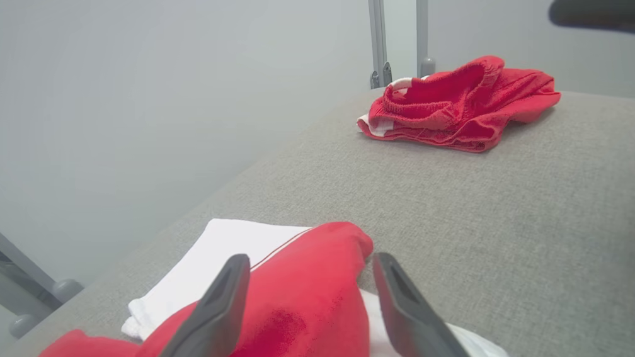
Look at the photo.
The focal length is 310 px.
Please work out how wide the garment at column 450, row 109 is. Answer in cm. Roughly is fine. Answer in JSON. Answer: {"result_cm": 8}
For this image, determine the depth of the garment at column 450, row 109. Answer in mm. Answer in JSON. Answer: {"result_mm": 277}
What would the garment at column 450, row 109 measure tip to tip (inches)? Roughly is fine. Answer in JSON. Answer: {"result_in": 8}
